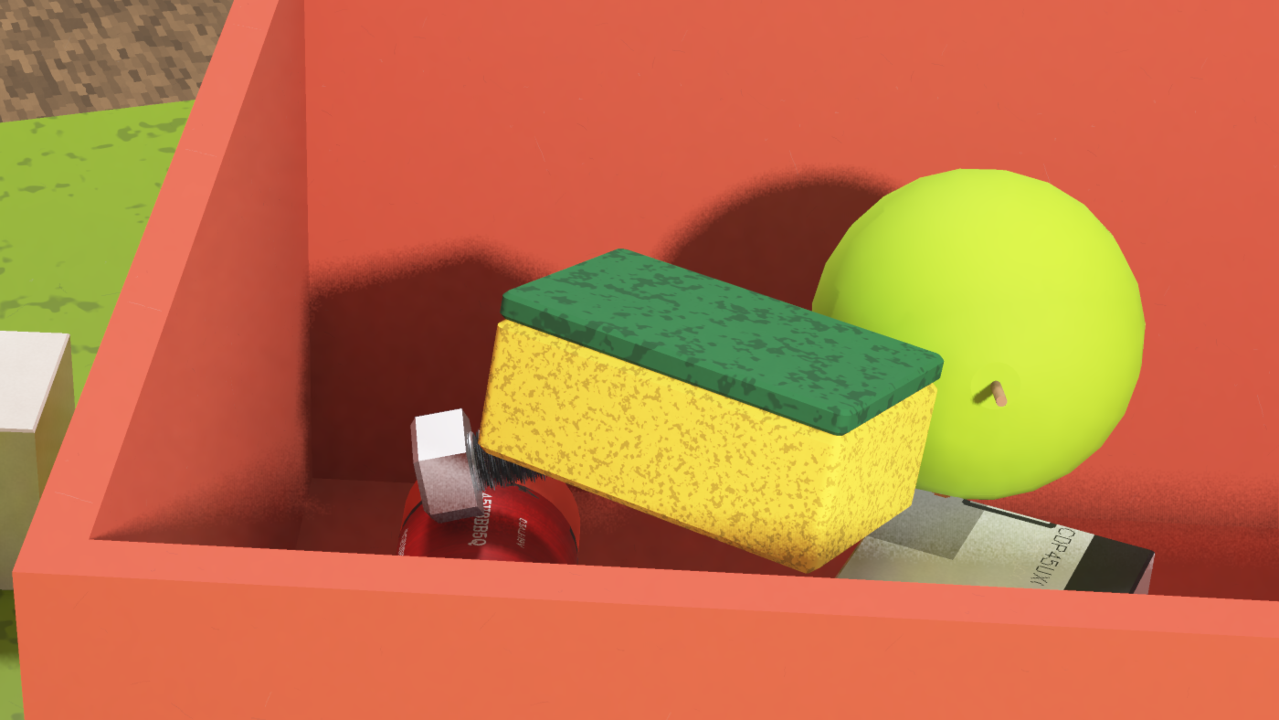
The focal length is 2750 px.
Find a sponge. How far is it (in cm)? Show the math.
Pixel: (709, 406)
Edge pixels: (496, 337), (916, 478)
Size in the image = √((916 − 496)² + (478 − 337)²) = 443 px
Physical size ≈ 10.0 cm
Depth = focal length × physical size / size in the image = 2750 × 10.0 / 443 = 62.1 cm
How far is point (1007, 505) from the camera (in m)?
0.789
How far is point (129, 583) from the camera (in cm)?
45.7
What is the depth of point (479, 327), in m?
0.764
